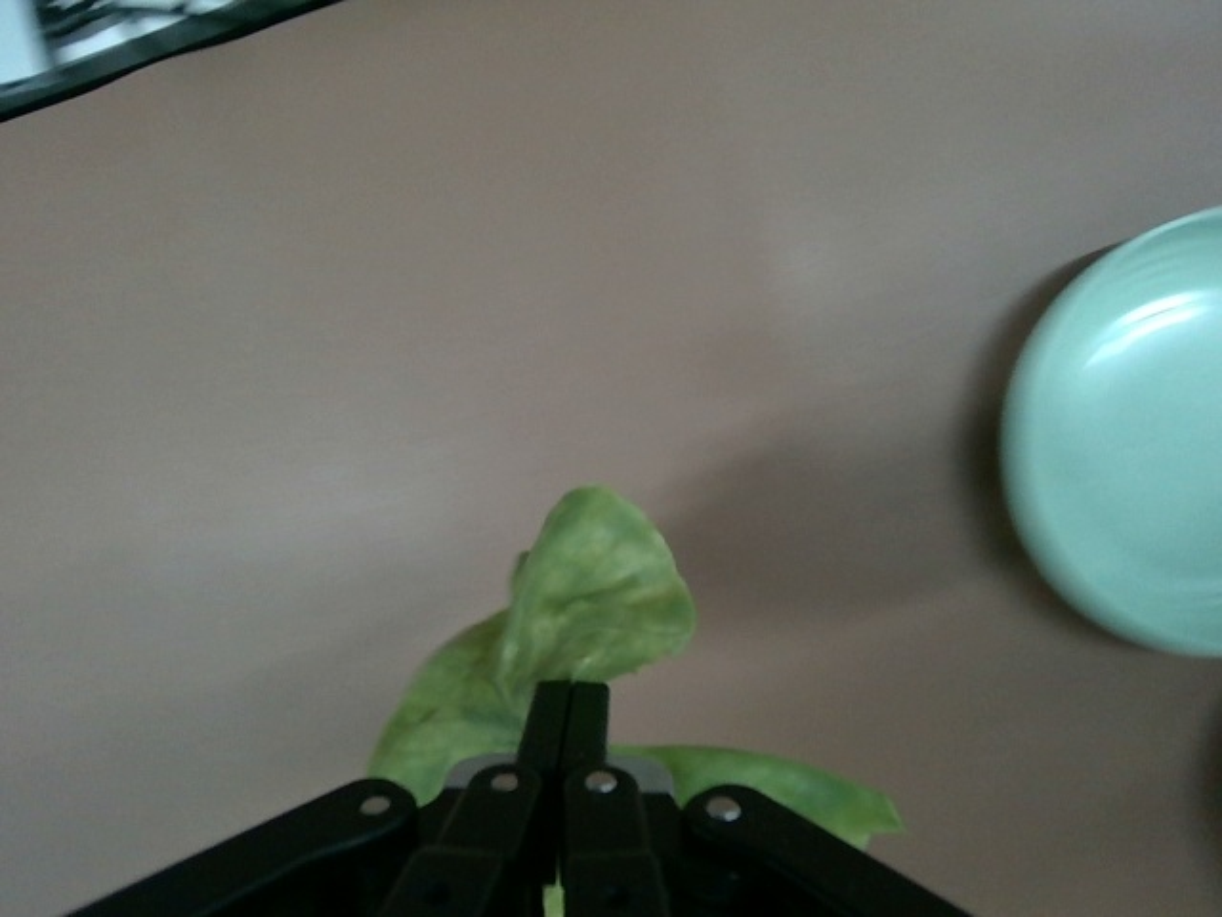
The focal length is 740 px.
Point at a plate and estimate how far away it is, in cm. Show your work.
Location: (1114, 400)
Edges: (1111, 253), (1111, 629)
Size in the image = 629 − 253 = 376 px
Real size ≈ 17.1 cm
Depth = focal length × real size ÷ size in the image = 740 × 17.1 ÷ 376 = 33.7 cm
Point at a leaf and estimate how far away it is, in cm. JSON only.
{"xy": [842, 807], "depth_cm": 16.0}
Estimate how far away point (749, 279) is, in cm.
35.3
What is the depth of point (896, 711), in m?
0.365
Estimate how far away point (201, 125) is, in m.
0.357
